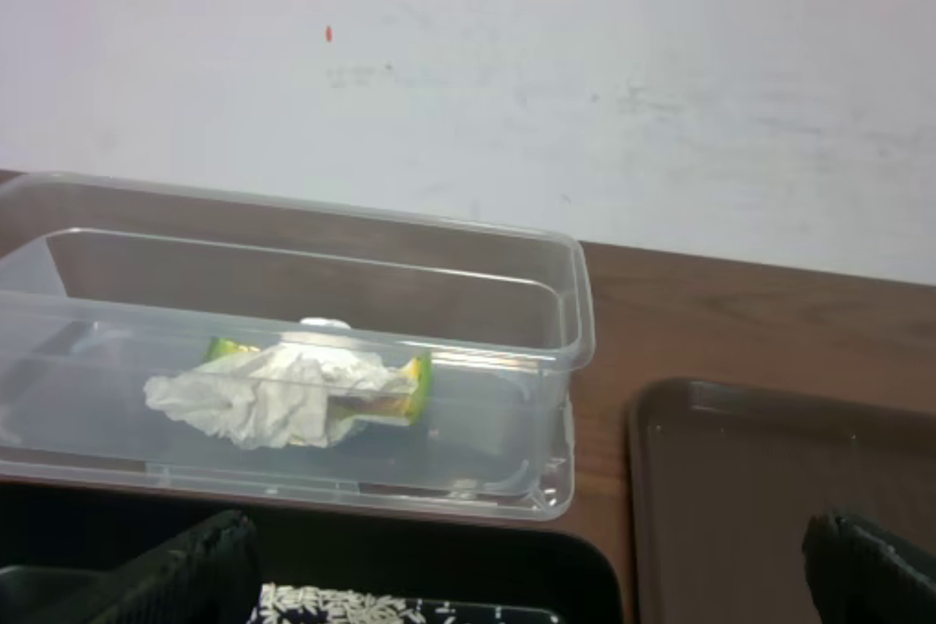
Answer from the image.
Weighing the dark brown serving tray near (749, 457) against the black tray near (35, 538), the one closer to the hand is the black tray.
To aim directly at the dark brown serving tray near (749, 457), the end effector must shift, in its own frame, down.
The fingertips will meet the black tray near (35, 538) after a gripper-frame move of 20.4 cm left, 11.2 cm down and 11.0 cm forward.
